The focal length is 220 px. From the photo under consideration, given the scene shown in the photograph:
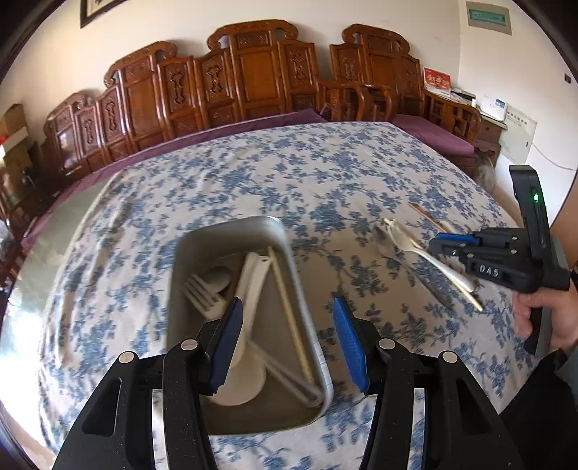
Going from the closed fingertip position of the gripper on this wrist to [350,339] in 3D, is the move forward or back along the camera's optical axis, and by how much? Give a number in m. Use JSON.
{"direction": "back", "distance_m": 0.044}

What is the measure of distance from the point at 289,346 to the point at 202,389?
0.149 m

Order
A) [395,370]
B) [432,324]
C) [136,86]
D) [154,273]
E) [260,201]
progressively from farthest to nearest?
[136,86] > [260,201] > [154,273] > [432,324] > [395,370]

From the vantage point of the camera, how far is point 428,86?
108.5 centimetres

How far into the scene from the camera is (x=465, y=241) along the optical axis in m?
0.195

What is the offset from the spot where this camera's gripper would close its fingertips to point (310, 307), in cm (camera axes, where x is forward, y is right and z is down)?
(9.8, 2.4, 3.0)

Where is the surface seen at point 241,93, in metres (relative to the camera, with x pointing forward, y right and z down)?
(1.026, -0.266, -0.869)

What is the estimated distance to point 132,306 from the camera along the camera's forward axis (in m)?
0.234

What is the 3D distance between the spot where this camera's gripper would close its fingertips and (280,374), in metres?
0.096

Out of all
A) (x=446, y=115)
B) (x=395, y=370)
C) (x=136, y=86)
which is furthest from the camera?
(x=446, y=115)

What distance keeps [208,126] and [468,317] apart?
137.4cm

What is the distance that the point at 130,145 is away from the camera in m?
1.025

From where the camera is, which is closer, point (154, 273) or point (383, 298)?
point (383, 298)

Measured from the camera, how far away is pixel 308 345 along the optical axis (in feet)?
0.648

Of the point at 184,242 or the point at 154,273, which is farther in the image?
the point at 154,273

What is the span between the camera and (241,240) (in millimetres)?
266

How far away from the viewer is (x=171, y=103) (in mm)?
962

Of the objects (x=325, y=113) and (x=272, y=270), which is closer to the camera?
(x=272, y=270)

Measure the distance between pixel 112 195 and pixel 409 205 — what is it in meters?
0.700

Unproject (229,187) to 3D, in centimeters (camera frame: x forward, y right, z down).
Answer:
(39.9, -11.1, -11.1)

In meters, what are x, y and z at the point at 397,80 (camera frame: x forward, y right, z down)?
(1.060, 0.738, -1.128)

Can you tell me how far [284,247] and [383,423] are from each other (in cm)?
22.4

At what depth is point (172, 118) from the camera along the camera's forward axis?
39.91 inches

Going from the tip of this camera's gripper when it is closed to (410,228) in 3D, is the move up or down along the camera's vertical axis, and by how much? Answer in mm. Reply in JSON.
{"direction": "up", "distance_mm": 62}

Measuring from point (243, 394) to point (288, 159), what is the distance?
43.7 cm

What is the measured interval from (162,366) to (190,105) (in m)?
1.364

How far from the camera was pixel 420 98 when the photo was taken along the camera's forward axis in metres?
1.123
